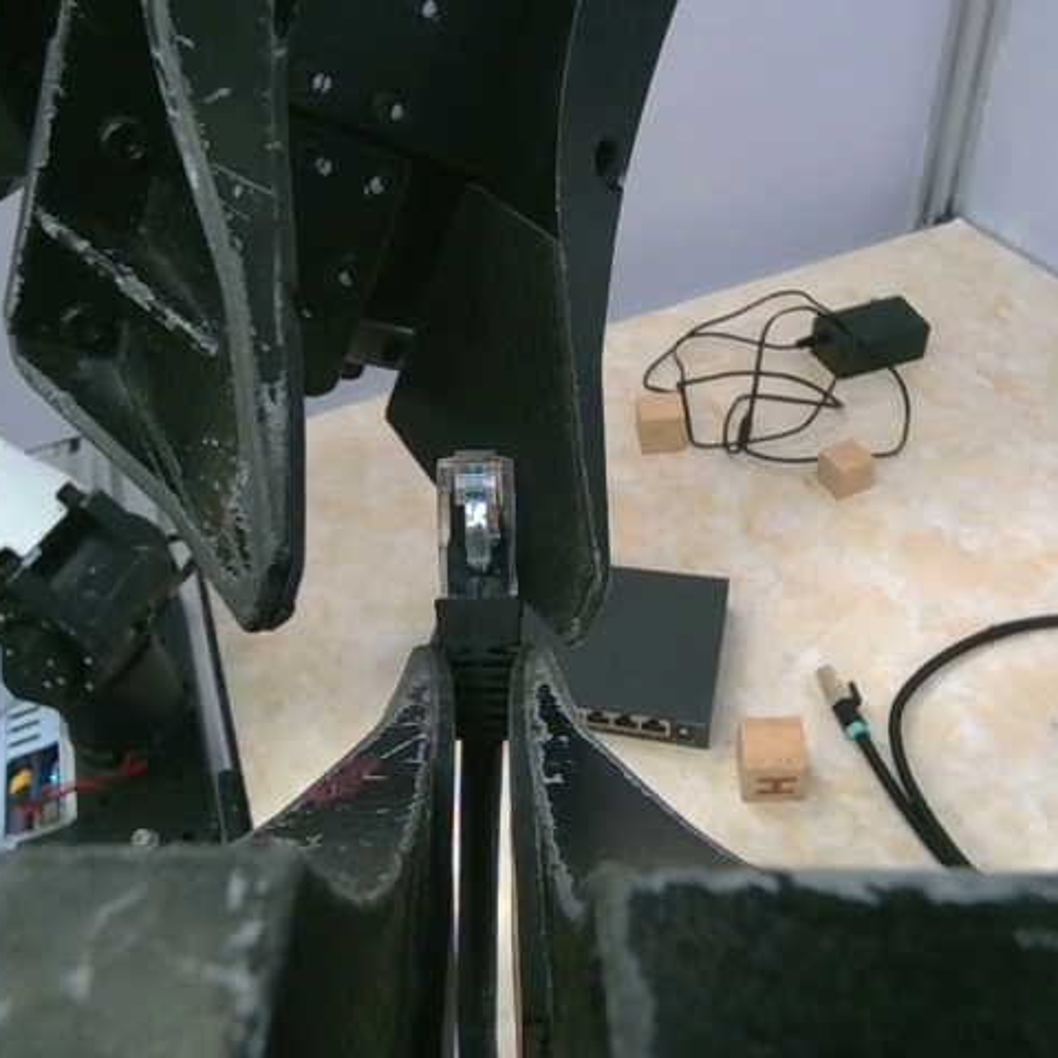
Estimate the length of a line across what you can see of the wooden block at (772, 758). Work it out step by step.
Actual span ≈ 3.9 cm
Endpoints: (772, 717), (772, 799)
Apparent span = 799 − 717 = 82 px
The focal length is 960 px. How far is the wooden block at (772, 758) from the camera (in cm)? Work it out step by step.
Distance = focal length × actual span / apparent span = 960 × 3.9 / 82 = 45.7 cm
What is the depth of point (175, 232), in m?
0.14
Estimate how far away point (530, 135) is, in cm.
15.8
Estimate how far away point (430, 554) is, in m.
0.62
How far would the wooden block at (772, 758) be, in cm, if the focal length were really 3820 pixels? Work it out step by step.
Distance = focal length × actual span / apparent span = 3820 × 3.9 / 82 = 181.7 cm
